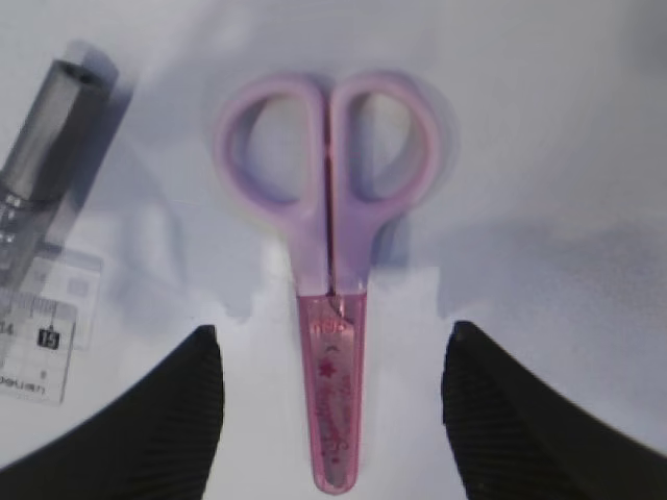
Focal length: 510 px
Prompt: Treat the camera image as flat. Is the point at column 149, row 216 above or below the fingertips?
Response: above

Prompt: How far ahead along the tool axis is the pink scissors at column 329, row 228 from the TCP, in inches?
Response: 0.7 inches

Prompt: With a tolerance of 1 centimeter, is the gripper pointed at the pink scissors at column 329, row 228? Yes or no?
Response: no

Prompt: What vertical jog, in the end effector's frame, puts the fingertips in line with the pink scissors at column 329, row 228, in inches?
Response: 0.8 inches up

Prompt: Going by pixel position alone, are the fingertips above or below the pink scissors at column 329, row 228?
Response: below

